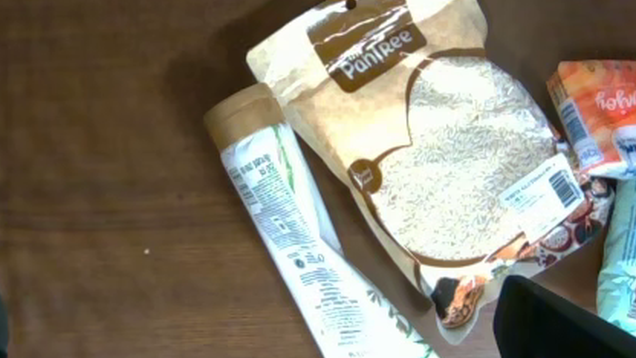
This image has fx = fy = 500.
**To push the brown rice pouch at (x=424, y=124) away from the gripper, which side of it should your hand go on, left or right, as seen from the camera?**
Left.

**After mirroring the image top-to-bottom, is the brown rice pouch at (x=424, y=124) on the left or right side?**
Right.

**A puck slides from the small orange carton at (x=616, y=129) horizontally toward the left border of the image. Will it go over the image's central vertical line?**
Yes.

